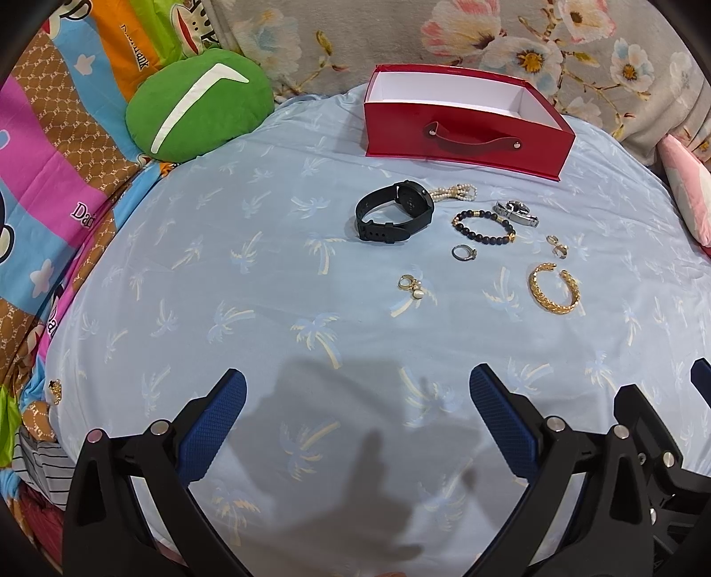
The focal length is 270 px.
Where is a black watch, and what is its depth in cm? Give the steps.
Pixel: (411, 195)
Edges: (356, 228), (432, 199)
Span in pixels = sqrt((432 - 356)^2 + (228 - 199)^2) = 81 px
True span ≈ 8.0 cm
Distance from the camera = focal length * true span / span in pixels = 270 * 8.0 / 81 = 26.7 cm
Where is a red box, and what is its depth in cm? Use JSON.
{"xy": [423, 111], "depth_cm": 30.4}
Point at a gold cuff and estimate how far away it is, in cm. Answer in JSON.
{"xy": [561, 309], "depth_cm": 20.4}
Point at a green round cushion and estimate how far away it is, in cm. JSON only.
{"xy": [208, 99], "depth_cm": 42.5}
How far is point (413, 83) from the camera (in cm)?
44.4
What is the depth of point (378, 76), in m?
0.430
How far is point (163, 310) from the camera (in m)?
0.245
